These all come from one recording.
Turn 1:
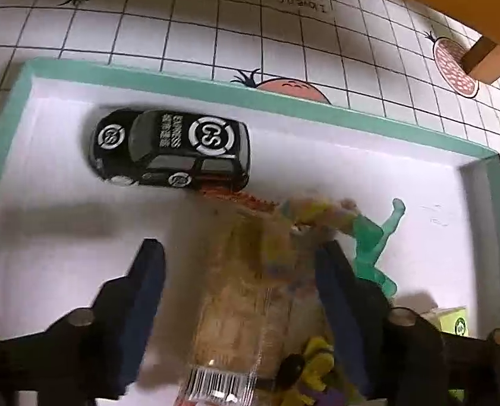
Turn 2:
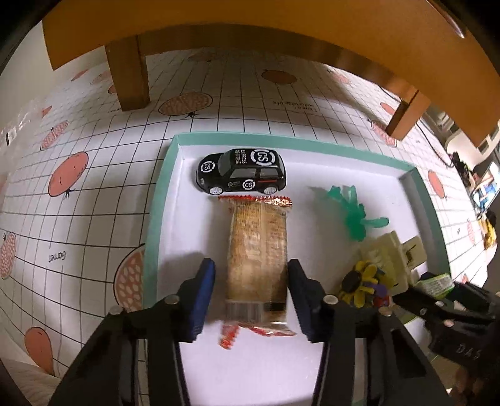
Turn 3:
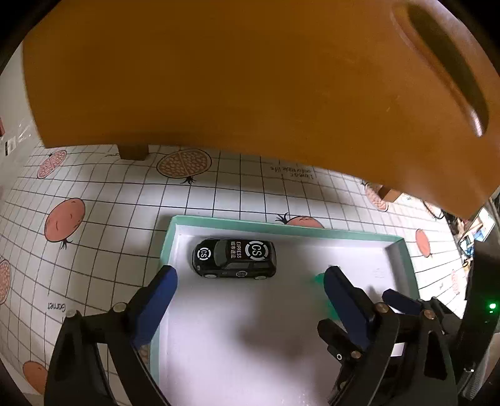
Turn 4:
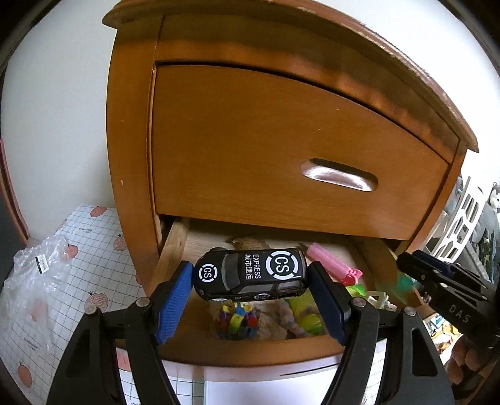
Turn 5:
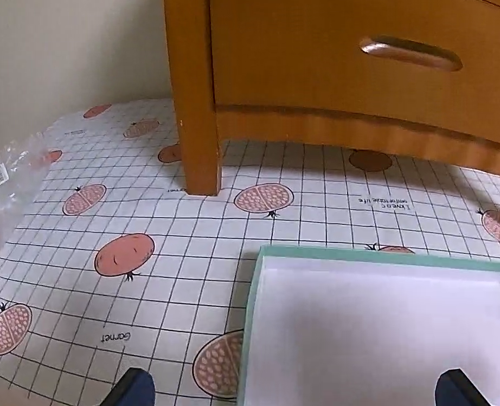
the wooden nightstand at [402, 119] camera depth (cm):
30.9
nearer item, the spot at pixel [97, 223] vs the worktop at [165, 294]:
worktop at [165, 294]
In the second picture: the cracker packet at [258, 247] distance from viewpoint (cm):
11.6
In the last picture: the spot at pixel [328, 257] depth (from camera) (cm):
31.1
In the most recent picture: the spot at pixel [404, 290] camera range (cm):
28.8
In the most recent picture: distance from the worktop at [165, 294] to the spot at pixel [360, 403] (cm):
20.0
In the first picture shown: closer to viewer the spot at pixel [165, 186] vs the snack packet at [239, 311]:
snack packet at [239, 311]
